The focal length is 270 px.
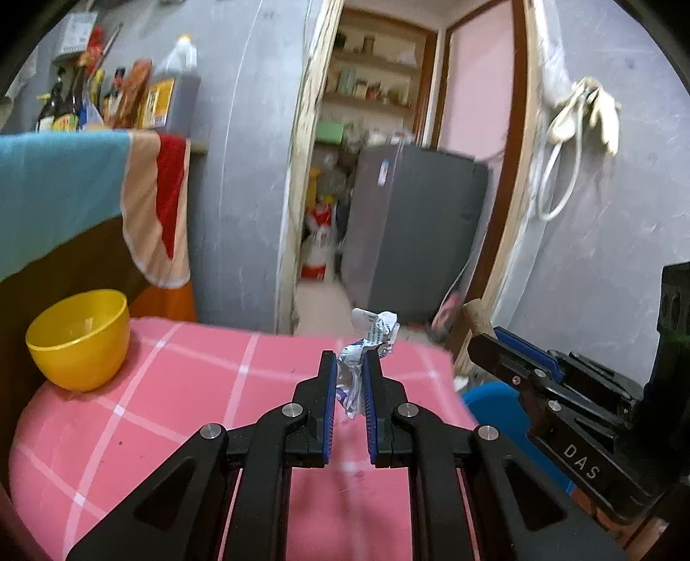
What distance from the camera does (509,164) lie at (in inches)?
27.99

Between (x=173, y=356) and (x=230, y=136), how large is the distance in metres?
0.499

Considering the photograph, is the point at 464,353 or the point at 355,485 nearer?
the point at 355,485

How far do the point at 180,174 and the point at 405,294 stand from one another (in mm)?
1031

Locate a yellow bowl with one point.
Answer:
[80,339]

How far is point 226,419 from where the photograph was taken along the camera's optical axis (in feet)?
0.645

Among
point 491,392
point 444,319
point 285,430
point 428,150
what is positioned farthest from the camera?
point 444,319

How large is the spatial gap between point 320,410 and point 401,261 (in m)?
1.076

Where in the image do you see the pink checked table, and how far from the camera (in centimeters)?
[173, 410], 18.1 centimeters

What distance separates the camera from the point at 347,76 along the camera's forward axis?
1410 mm

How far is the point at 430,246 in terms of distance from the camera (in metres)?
1.109

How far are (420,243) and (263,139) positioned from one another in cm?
78.4

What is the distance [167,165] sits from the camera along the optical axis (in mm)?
319

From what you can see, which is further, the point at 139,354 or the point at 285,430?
the point at 139,354

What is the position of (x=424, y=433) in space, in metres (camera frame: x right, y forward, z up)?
(0.022, 0.066, -0.041)

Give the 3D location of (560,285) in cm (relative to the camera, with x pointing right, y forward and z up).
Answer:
(69.5, 65.1, 1.5)

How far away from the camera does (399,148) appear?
0.889 m

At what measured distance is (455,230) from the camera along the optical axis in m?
1.101

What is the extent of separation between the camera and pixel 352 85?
144.6 centimetres

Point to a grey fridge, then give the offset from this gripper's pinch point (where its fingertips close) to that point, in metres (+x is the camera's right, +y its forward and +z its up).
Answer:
[410, 233], offset (0.266, 0.930, 0.270)
